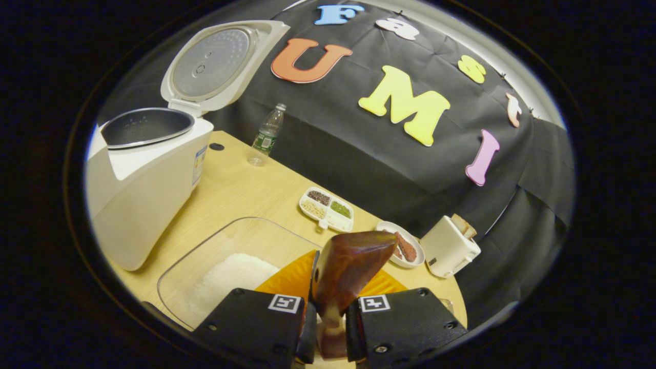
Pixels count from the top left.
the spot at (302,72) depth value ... 19.2in
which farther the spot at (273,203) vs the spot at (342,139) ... the spot at (342,139)
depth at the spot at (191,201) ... 9.3in
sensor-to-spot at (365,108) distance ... 22.3in
